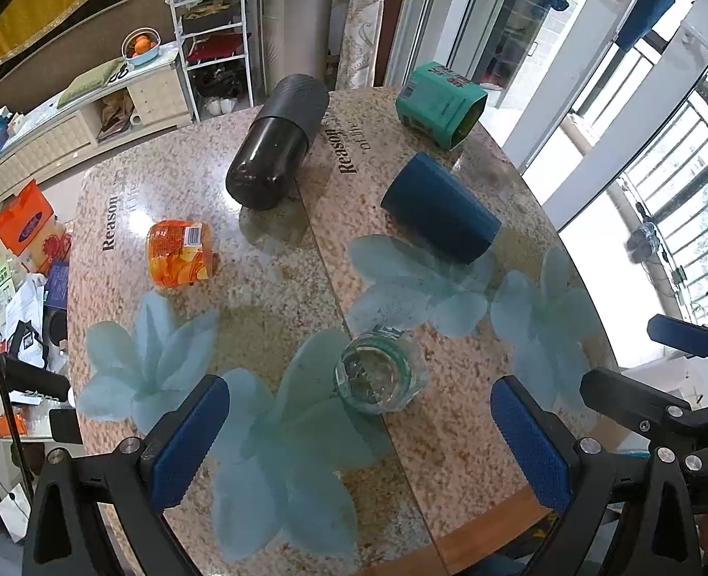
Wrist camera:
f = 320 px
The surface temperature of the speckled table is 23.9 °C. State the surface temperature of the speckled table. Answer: 23.9 °C
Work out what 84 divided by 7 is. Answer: 12
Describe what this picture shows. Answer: A robot gripper is held over a speckled stone-look table with a flower pattern, where several containers are lying or standing, in a room beside glass doors.
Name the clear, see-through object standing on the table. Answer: a glass cup or jar
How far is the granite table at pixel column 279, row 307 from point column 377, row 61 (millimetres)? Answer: Around 1537 mm
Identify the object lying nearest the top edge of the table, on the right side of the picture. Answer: It is a green tin lying on its side.
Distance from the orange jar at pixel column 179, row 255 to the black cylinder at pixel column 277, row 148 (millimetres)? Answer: Around 144 mm
